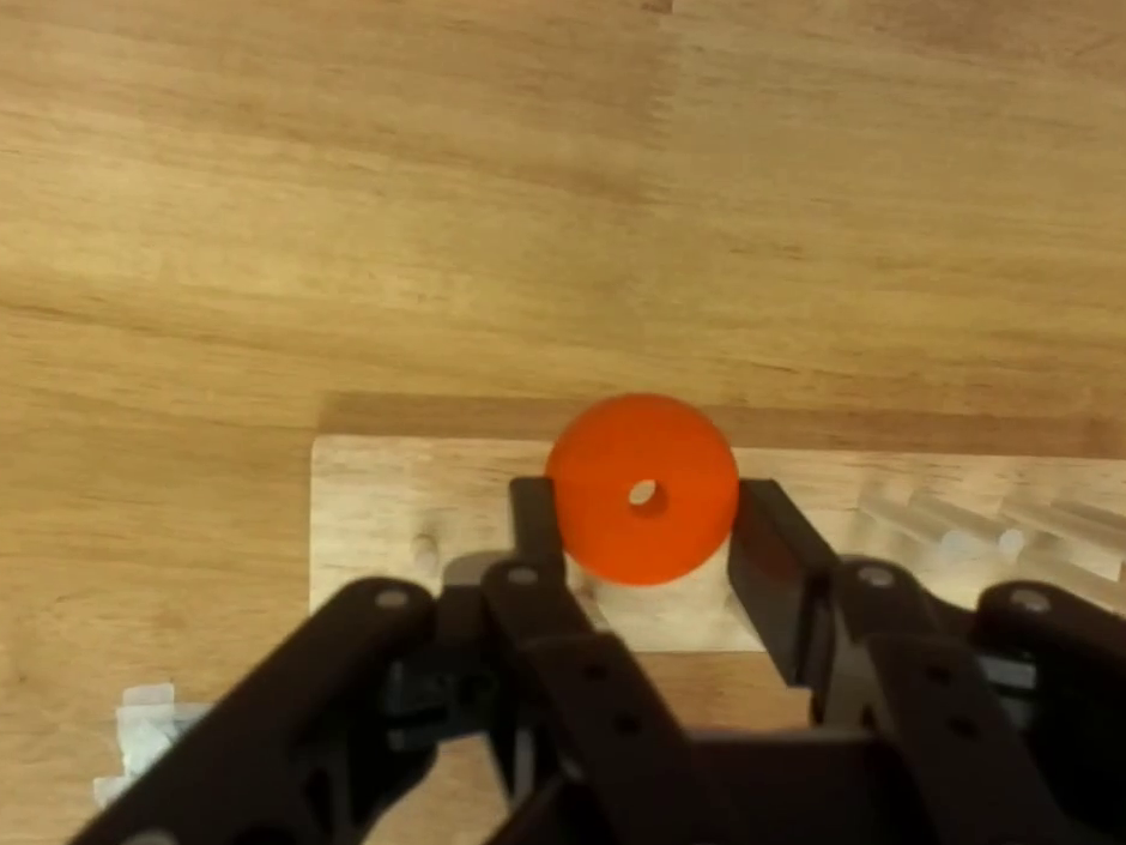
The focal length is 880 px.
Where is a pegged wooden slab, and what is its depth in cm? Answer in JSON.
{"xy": [403, 489], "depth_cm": 20.8}
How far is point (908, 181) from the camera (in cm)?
22.4
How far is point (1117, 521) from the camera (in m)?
0.207
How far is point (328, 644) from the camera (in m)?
0.109
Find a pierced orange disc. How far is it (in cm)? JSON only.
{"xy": [642, 463], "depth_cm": 16.4}
